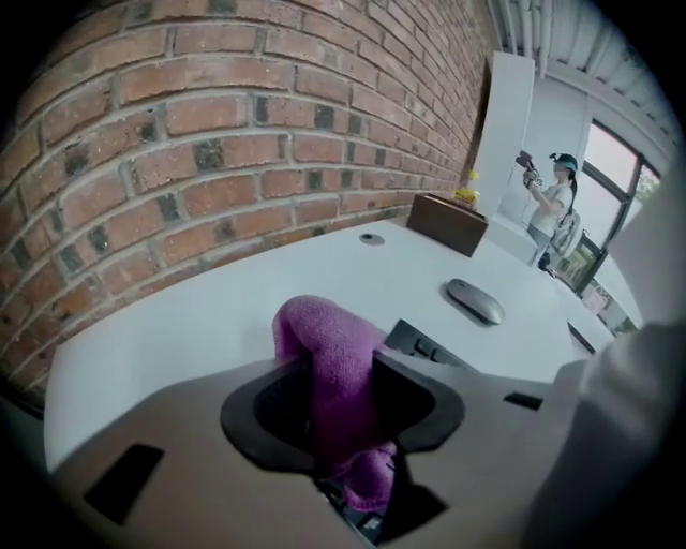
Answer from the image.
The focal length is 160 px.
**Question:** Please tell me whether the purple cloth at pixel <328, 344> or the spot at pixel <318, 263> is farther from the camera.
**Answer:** the spot at pixel <318, 263>

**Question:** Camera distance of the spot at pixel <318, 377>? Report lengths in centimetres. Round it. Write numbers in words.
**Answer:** nine centimetres

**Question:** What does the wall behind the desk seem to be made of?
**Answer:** It seems to be made of bricks with mortar between them.

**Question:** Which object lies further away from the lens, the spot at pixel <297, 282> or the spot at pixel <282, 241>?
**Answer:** the spot at pixel <282, 241>

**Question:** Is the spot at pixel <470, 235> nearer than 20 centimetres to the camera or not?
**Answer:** no

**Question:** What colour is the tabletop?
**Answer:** White.

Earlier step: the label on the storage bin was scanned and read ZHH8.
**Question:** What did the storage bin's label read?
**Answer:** The storage bin's label read ZHH8.

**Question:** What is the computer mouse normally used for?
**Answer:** It is used to move a pointer and click on things on a computer screen.

